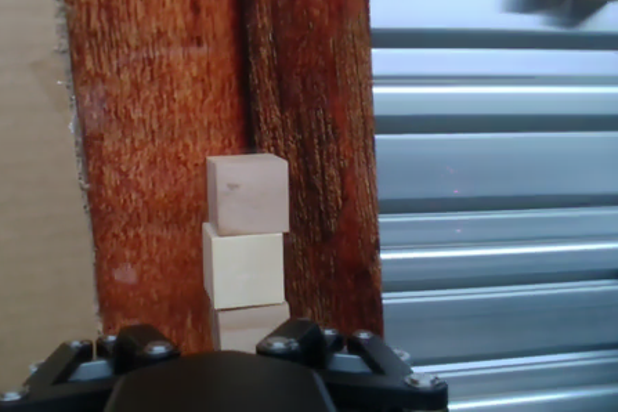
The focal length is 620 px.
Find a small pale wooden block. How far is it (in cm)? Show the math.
Pixel: (242, 257)
Edge pixels: (244, 235), (244, 306)
Apparent size = 306 - 235 = 71 px
Actual size ~ 2.9 cm
Distance = focal length * actual size / apparent size = 620 * 2.9 / 71 = 25.3 cm
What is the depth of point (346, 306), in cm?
29.7
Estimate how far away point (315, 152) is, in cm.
28.6
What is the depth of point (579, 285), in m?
0.32
